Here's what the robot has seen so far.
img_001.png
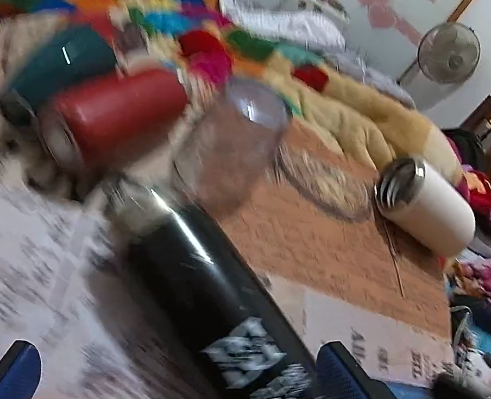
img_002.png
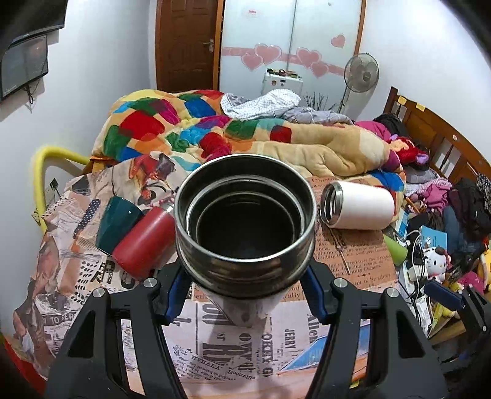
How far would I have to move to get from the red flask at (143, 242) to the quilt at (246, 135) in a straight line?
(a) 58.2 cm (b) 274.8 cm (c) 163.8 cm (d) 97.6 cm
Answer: a
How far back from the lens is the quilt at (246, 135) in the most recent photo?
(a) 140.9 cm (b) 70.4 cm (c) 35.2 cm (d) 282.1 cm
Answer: b
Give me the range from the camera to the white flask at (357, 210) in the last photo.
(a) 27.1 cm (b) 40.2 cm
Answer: a
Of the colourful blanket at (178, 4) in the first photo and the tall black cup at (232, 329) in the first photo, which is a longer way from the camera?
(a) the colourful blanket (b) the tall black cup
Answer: a
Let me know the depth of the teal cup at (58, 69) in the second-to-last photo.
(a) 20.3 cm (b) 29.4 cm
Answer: a
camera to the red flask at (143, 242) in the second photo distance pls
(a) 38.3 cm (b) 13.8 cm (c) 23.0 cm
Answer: c
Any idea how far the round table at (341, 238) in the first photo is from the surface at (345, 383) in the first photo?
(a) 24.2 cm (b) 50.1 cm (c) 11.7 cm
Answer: a
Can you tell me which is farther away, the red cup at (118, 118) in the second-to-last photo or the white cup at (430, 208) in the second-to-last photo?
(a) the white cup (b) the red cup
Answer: a
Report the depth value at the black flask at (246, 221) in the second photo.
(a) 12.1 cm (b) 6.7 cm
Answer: a
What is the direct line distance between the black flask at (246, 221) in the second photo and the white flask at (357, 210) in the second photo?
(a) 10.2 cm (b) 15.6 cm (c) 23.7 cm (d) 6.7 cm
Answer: c
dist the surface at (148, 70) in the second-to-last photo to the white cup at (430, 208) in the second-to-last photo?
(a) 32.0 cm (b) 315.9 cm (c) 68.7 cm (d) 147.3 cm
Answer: a
